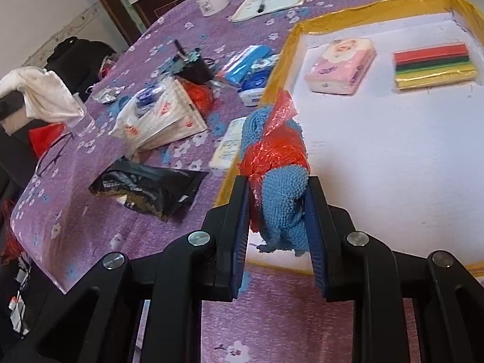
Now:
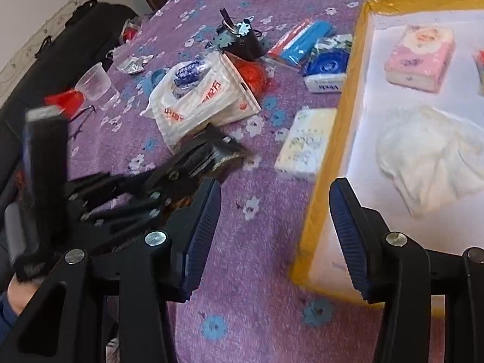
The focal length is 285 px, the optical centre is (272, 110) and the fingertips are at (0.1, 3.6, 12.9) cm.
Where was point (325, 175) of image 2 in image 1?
[234, 167]
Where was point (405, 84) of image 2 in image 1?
[324, 91]
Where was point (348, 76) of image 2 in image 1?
[268, 88]
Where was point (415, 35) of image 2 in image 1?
[335, 47]
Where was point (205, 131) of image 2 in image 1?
[160, 145]
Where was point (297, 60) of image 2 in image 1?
[238, 80]
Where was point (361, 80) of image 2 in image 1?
[284, 91]
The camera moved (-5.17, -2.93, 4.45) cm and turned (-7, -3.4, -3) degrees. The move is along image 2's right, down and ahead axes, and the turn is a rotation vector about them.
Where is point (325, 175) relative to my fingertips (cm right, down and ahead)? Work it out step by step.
Match in image 1: (234, 167)
Lens distortion: small
Without the rotation = (234, 167) rotated by (7, 3.4, 3) degrees = (250, 130)
Parallax in x = 250 − 325 = -75 px
Pixels from centre = 250 − 272 = -22 px
Depth = (focal length × move right − pixels from centre × move ahead) / parallax = (285 × (-5.17) − (-22) × 4.45) / (-75) = (-1473.45 − (-97.9)) / (-75) = -1375.55 / (-75) = 18.3 cm
Right of the camera ≈ 3.5 cm
Down from the camera ≈ 4.3 cm
From the fingertips = (right, down, depth) − fingertips = (3.5, 4.3, 18.3) − (0.1, 3.6, 12.9) = (3.4, 0.7, 5.4) cm
Is that point where the fingertips would close? no
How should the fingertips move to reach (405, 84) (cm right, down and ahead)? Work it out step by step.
Match in image 1: (324, 91)
Lens distortion: too large to triangulate
Estimated depth ≈ 25.1 cm
Right of the camera ≈ 12.8 cm
Down from the camera ≈ -2.4 cm
From the fingertips = (right, down, depth) − fingertips = (12.8, -2.4, 25.1) − (0.1, 3.6, 12.9) = (12.7, -6.0, 12.2) cm
Is that point where the fingertips would close? no
